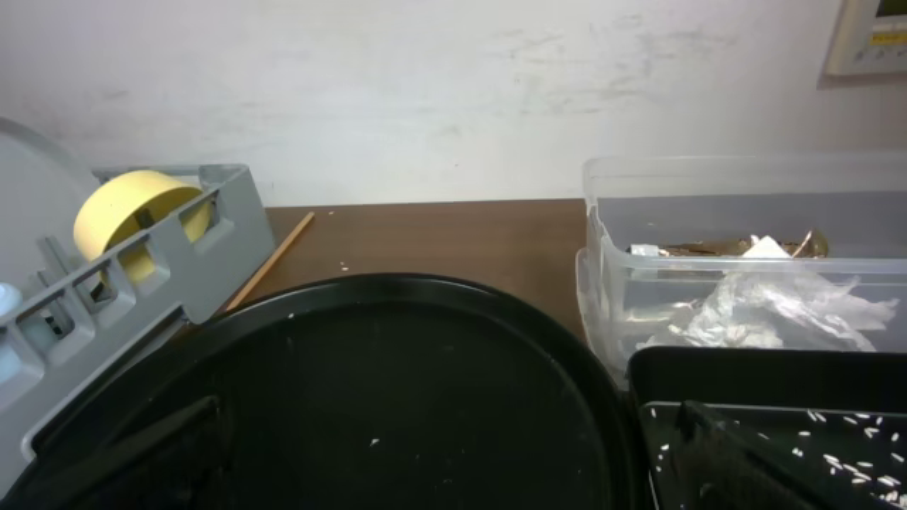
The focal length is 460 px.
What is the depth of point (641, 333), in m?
0.297
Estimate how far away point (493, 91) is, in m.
0.559
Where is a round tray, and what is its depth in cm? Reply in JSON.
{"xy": [424, 383], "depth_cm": 33.5}
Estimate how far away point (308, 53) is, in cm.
56.3
